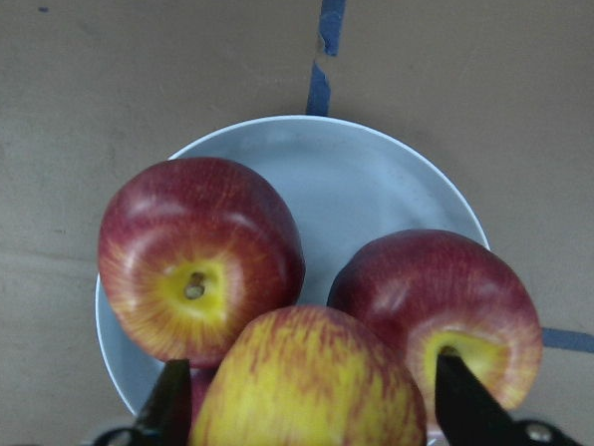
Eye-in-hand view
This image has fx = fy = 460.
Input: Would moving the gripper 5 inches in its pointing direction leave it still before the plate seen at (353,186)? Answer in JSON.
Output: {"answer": false}
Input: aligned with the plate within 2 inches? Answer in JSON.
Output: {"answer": false}
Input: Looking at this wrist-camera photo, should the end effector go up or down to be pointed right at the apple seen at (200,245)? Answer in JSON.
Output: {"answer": "up"}
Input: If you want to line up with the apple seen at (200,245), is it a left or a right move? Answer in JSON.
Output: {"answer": "left"}
